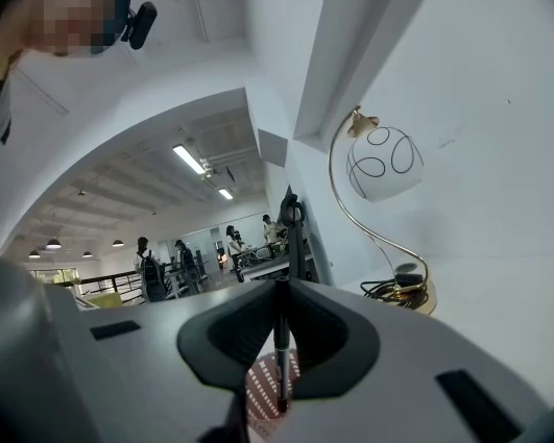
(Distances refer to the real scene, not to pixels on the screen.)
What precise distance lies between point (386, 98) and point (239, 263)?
1849mm

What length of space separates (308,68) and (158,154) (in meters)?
3.637

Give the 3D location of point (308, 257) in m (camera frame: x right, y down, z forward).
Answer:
(0.306, 0.365, 1.533)

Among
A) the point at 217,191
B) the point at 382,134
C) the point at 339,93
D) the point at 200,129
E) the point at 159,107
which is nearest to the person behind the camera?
the point at 382,134

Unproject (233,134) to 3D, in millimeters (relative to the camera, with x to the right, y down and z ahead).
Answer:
(-934, -1781, 2928)

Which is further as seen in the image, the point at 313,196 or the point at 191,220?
the point at 191,220

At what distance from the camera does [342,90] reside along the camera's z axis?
0.486 m

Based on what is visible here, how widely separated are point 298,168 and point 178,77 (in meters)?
1.506

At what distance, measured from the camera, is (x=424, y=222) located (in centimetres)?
37.2

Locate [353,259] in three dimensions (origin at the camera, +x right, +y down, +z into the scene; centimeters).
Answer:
(40.4, 20.8, 78.7)

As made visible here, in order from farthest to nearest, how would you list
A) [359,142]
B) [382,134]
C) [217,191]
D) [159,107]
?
[217,191] > [159,107] > [359,142] > [382,134]

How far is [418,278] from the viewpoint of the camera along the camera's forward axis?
239 mm

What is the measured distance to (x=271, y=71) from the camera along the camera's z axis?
77.8cm

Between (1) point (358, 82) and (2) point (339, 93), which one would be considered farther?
(2) point (339, 93)

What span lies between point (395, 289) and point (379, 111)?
0.520 metres

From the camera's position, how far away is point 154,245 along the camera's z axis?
4.586 metres

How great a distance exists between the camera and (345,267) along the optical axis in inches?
30.93

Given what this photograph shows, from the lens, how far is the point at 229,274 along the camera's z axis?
15.438 feet

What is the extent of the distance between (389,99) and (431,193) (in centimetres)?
30.4

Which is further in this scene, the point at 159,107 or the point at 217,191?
the point at 217,191

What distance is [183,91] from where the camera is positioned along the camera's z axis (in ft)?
3.244

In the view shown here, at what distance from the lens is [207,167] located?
3340 millimetres

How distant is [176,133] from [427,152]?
11.164 ft
